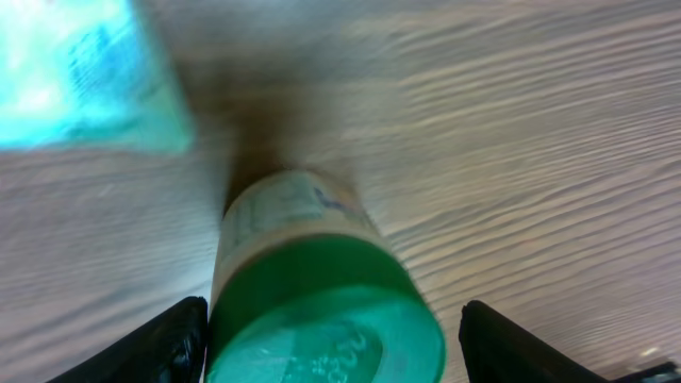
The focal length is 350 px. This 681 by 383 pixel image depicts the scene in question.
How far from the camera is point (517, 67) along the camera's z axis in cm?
16.1

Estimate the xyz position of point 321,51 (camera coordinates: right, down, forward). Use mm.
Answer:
(-6, -55, 138)

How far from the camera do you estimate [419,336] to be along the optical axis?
86 millimetres

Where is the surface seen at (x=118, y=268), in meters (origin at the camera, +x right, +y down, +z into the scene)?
(-0.097, 0.035, 0.152)

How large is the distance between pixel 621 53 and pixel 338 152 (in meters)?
0.152

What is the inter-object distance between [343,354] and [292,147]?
0.301 ft

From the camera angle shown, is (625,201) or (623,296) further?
(623,296)

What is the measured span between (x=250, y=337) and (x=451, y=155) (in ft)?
0.430

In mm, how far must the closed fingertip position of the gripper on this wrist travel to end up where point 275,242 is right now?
27

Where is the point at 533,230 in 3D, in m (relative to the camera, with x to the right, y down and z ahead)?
(0.116, 0.024, 0.204)

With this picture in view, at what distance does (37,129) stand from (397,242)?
160mm

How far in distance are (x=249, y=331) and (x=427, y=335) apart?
0.142 ft

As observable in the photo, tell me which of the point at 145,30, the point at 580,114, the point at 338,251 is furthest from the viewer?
the point at 580,114

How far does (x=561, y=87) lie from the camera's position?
6.72 inches

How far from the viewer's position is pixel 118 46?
12.0 cm

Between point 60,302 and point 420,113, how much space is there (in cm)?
18.3

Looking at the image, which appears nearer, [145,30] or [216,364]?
[216,364]

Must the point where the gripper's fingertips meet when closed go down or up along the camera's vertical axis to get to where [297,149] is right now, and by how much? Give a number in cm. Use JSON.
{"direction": "up", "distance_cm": 5.3}

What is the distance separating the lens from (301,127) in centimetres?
14.8

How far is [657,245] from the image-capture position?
0.781 feet

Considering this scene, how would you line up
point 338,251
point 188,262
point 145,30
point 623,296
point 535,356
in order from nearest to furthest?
point 535,356 < point 338,251 < point 145,30 < point 188,262 < point 623,296

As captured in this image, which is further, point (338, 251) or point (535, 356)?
point (338, 251)

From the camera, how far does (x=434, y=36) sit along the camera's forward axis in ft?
0.479

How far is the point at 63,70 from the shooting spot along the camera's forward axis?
0.391 ft

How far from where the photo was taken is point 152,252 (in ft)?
0.503

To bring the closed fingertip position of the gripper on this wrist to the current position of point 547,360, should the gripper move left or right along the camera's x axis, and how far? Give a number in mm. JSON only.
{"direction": "right", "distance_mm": 38}

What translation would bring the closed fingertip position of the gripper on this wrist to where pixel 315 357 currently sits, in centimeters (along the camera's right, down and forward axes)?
(-0.5, 0.4, -1.4)
